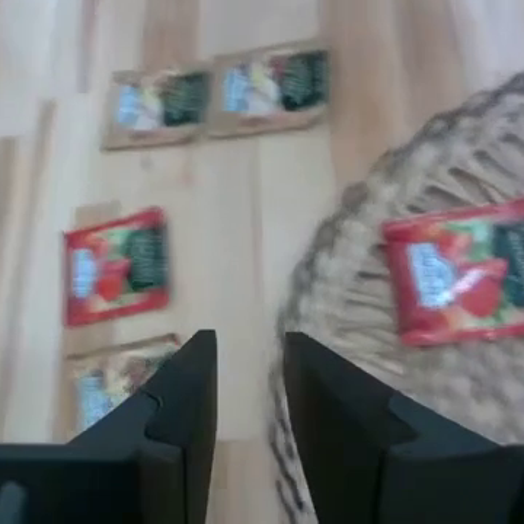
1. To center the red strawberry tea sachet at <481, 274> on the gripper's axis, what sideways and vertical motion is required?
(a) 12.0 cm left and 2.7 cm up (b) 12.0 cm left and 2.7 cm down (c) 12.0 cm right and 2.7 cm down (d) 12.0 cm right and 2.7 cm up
(c) 12.0 cm right and 2.7 cm down
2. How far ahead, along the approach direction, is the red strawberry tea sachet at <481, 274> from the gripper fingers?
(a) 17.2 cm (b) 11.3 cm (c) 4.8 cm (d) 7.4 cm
(b) 11.3 cm
